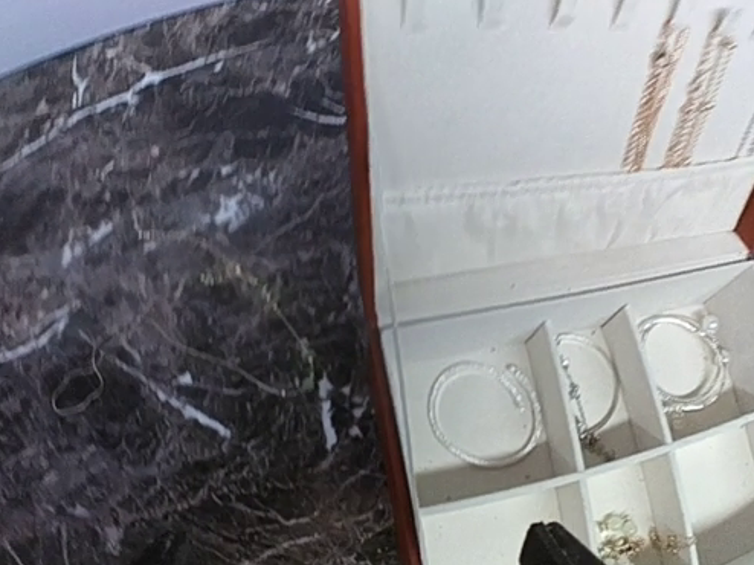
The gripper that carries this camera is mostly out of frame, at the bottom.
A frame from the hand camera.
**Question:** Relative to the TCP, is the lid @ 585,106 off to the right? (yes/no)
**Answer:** Yes

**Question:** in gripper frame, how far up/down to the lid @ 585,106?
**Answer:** 75 millimeters up

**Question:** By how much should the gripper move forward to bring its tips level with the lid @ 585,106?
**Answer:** About 131 millimeters

